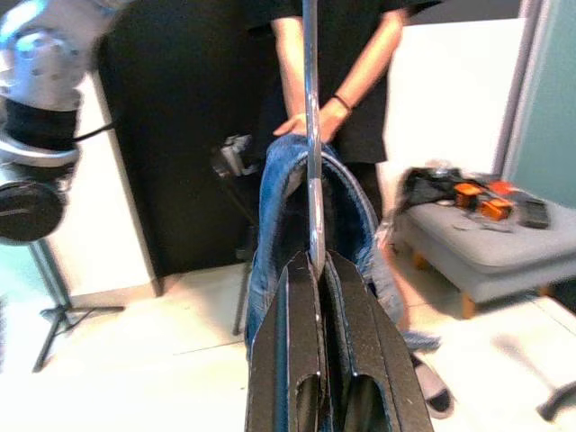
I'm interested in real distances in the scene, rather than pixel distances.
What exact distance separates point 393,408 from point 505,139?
5.235ft

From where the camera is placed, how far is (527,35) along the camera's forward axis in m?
1.26

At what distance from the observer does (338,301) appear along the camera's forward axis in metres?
0.08

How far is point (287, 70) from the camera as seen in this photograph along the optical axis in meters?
0.84

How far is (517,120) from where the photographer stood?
1.37 meters

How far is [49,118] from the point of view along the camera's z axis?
299 mm

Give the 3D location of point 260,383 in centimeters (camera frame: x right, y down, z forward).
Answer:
(-0.4, 3.0, 6.4)

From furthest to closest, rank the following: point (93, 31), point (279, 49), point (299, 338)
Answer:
point (279, 49), point (93, 31), point (299, 338)

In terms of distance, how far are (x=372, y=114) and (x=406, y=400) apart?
90.0 cm

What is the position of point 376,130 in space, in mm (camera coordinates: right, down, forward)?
(226, -199, 906)

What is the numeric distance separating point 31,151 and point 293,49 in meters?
0.66

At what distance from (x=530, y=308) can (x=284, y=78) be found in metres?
1.11

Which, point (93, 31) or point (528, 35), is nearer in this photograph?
point (93, 31)

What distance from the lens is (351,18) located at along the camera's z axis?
835 millimetres

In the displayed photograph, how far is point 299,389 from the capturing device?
2.50 inches

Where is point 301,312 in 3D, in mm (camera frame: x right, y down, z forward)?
(3, 21, 75)

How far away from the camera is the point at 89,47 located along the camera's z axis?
288 mm

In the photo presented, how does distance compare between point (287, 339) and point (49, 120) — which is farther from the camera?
point (49, 120)

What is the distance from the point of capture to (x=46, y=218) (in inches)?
12.74

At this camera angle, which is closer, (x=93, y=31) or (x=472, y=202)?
(x=93, y=31)

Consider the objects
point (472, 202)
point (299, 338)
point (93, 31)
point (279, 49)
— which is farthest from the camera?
point (472, 202)

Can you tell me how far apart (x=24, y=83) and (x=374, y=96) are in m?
0.77
